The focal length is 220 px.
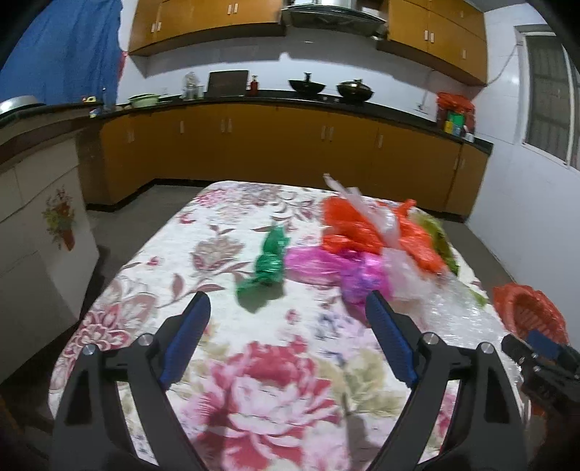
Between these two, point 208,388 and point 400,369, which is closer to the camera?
point 400,369

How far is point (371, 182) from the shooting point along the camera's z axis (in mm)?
1615

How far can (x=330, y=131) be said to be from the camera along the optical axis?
1.45 meters

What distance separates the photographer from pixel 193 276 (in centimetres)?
25.0

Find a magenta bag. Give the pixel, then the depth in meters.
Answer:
[336, 268], 0.254 meters

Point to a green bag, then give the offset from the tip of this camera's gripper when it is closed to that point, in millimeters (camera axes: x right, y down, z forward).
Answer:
[266, 268], offset (-22, -3, 96)

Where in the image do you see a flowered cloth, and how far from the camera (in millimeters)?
[232, 355], 171 millimeters

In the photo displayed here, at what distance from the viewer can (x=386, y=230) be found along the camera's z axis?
24.8 centimetres

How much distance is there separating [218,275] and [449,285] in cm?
27.8

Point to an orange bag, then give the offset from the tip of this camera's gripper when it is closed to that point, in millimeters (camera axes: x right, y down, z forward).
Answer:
[362,228], offset (90, -46, 130)

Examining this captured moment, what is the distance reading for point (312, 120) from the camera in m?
1.42

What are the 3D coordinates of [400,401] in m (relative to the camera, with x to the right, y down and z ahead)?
(0.096, 0.142, 0.134)

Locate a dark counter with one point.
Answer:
(275, 95)

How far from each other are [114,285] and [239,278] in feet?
0.54

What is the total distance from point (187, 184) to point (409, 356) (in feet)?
6.69

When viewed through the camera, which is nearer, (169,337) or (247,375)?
(169,337)

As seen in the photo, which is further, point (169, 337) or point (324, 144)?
point (324, 144)

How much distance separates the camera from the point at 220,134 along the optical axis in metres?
1.52

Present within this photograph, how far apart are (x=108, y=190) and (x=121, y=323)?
64.49 inches

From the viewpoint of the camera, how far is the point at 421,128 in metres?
1.33

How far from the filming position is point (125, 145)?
1.26m

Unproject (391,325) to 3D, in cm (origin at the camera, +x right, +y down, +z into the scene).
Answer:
(4.4, 3.8, 8.3)

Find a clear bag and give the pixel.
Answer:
(405, 275)
